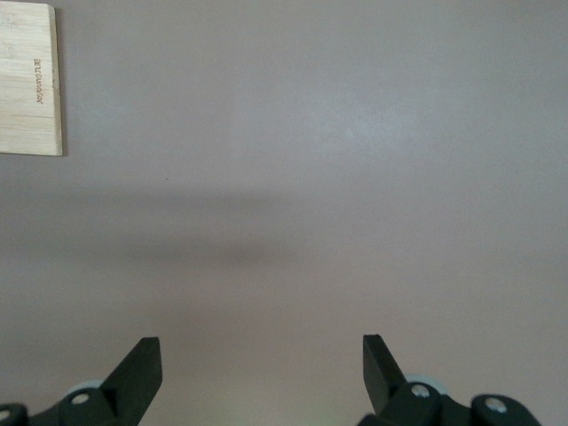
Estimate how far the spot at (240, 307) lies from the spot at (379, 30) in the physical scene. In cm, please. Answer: Roughly 53.0 centimeters in a straight line.
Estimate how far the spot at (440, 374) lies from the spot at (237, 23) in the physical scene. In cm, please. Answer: Roughly 72.2 centimeters in a straight line.
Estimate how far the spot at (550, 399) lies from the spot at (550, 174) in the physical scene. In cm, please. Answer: Roughly 42.9 centimeters in a straight line.
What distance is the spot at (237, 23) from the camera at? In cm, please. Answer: The camera is 55.1 centimeters from the spot at (237, 23).
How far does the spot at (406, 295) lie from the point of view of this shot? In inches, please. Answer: Around 24.5 inches.
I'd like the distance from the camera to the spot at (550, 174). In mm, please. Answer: 576 millimeters, roughly.
